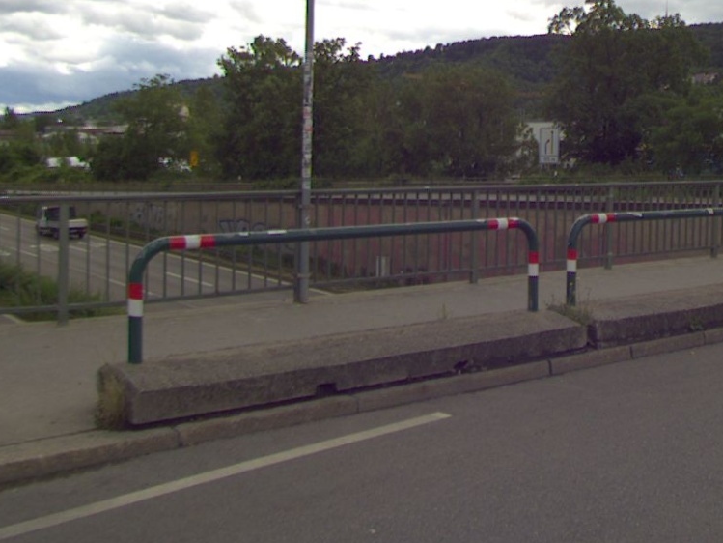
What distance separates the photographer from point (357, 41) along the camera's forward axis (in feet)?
250

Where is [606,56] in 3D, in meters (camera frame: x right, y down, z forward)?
(15.34, -12.85, 57.59)

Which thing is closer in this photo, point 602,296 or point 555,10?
point 602,296

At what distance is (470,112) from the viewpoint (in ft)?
229

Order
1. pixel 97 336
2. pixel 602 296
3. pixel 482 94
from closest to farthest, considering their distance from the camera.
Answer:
pixel 602 296 < pixel 97 336 < pixel 482 94

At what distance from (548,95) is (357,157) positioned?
1973 cm

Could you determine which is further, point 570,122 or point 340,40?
point 340,40

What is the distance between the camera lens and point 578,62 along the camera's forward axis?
54844mm

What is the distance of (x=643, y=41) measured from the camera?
58172 millimetres

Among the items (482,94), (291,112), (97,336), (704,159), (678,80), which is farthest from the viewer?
(291,112)

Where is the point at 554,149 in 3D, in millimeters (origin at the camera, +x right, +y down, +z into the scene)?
(11059, -6671, 53474)

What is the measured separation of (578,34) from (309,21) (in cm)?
5033

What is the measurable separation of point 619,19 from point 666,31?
10.6 ft

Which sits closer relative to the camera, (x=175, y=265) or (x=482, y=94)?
(x=175, y=265)

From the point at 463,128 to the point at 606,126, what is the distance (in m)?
12.8

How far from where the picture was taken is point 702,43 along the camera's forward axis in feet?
188

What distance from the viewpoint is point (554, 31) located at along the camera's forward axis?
5826 centimetres

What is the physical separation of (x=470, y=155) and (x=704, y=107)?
1999cm

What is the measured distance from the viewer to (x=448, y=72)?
66.1m

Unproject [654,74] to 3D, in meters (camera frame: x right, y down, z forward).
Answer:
(18.72, -11.99, 58.63)

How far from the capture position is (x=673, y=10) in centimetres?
5891

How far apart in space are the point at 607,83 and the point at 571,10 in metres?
5.37

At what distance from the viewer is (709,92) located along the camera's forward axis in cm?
5114
